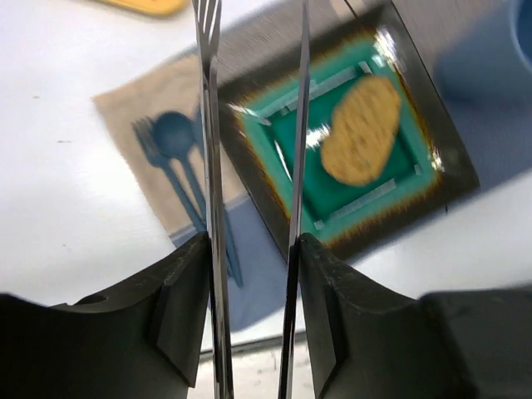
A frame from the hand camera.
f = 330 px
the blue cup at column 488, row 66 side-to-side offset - right: 6.8 inches
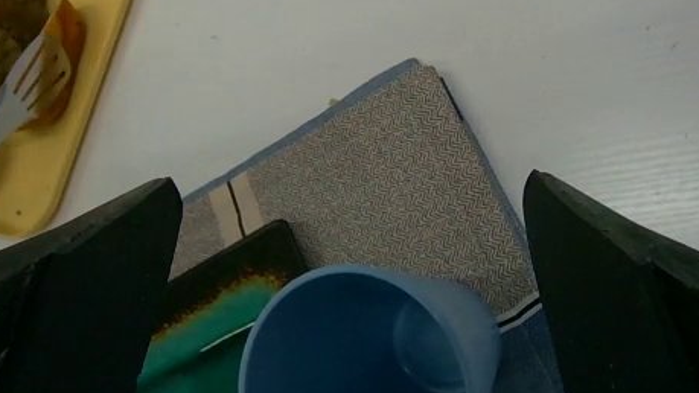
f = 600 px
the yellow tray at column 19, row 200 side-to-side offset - left: 9.9 inches
